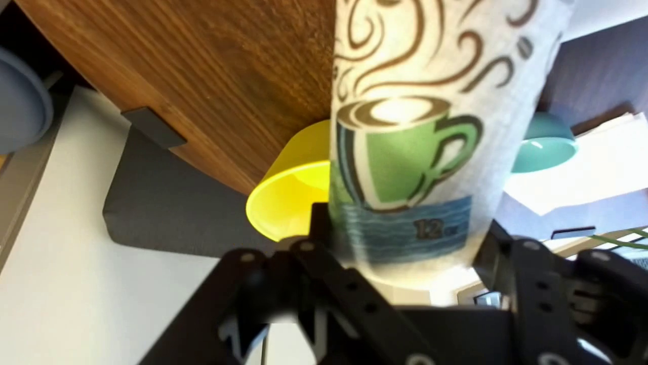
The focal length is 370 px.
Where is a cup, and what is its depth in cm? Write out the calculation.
Pixel: (401, 155)
Opposite edges: (338, 158), (475, 147)
Span in pixels = √((475 − 338)² + (158 − 147)²) = 137 px
Physical span ≈ 4.3 cm
Distance = focal length × physical span ÷ span in pixels = 370 × 4.3 ÷ 137 = 11.6 cm
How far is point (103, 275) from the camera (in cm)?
143.5
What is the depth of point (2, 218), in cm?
142.9
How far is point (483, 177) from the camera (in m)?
0.116
